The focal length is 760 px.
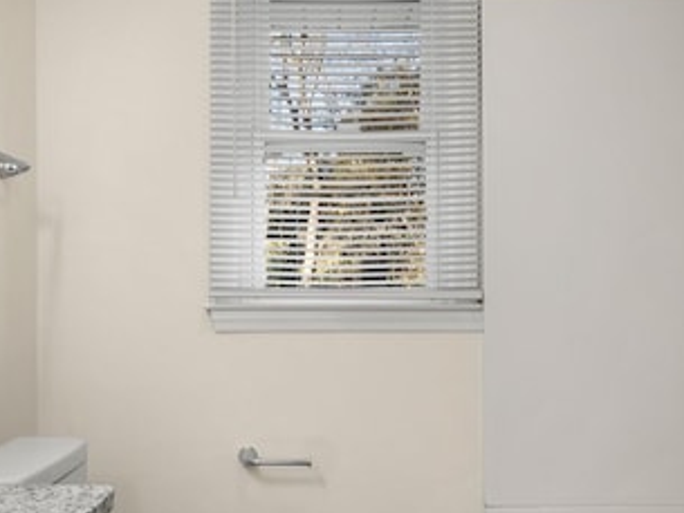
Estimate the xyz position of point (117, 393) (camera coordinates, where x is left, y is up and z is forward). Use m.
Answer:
(0.64, -0.39, 2.17)

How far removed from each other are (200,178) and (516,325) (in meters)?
1.00

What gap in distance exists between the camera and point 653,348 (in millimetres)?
2159

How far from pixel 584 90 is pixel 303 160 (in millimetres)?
822

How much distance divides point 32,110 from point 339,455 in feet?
4.29

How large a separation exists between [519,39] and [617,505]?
1.35 metres

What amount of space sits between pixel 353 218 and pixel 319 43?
0.51m

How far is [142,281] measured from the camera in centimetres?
218

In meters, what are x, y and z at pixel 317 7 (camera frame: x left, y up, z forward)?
(0.07, 0.71, 2.22)

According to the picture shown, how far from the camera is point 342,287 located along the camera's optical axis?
2.18 meters

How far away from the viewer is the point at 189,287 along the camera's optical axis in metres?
2.18

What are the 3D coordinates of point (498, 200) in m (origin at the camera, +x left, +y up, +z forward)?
(-0.45, 0.16, 2.18)

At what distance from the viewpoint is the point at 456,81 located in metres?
2.20

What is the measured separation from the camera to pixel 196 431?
216 centimetres

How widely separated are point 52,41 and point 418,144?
1.09 m

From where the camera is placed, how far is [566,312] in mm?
2170

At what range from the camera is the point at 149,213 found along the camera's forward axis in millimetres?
2189

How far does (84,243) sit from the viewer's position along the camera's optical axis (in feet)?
7.18
